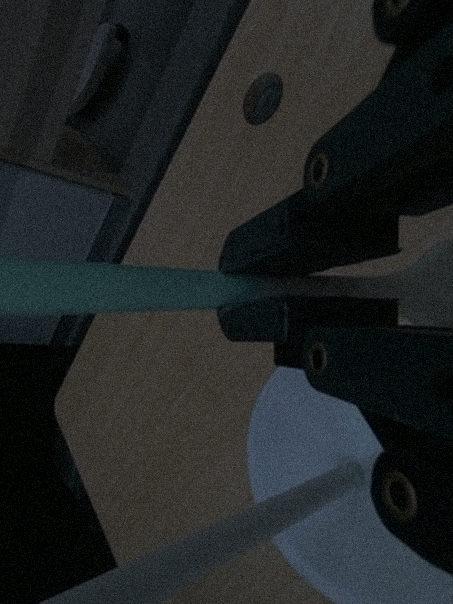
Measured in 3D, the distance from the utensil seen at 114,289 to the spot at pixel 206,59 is 142.3 cm.
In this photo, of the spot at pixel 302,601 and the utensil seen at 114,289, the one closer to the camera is the utensil seen at 114,289.
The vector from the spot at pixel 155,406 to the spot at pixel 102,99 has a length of 160.1 cm.
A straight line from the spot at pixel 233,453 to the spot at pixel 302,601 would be 13.6 cm long.
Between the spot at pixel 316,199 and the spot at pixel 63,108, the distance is 140.2 cm.
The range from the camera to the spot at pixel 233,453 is 39.8 cm.
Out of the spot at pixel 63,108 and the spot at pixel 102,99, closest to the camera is the spot at pixel 63,108.
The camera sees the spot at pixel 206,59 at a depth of 129.8 cm.
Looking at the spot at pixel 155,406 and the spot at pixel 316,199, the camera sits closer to the spot at pixel 316,199.
